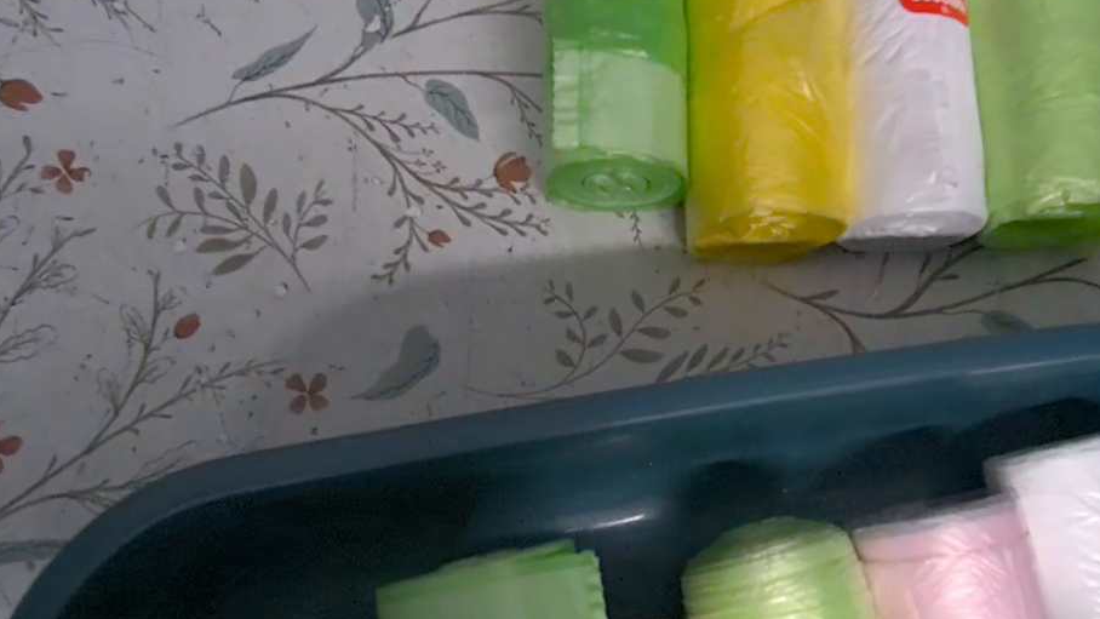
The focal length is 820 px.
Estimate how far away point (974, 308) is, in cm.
27.3
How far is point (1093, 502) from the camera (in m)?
0.221
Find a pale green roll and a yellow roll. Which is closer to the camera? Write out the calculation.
Pale green roll: at (777, 596), depth: about 19.6 cm
Yellow roll: at (768, 202), depth: about 22.4 cm
Compare the depths: 19.6 < 22.4
Answer: pale green roll
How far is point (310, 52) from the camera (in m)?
0.252
